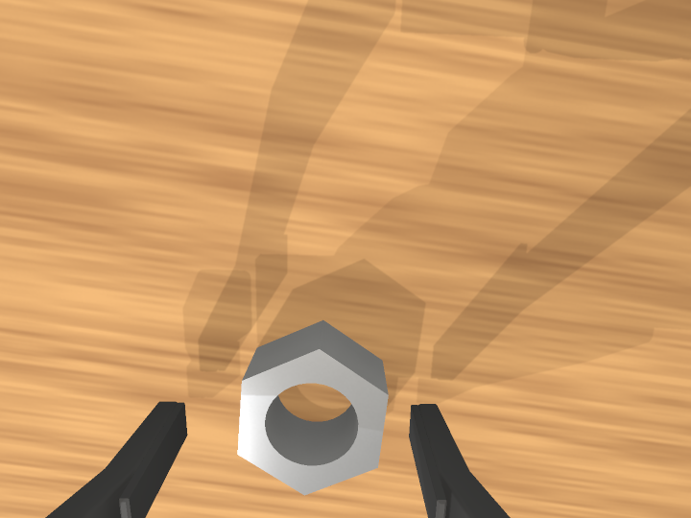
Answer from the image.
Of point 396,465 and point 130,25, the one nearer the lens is point 130,25.
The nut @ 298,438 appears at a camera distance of 13.2 centimeters.
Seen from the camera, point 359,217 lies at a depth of 12.7 centimeters.
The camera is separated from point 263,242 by 12.8 centimeters.
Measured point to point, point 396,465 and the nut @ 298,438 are 3.6 centimeters apart.
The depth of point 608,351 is 13.6 centimeters.
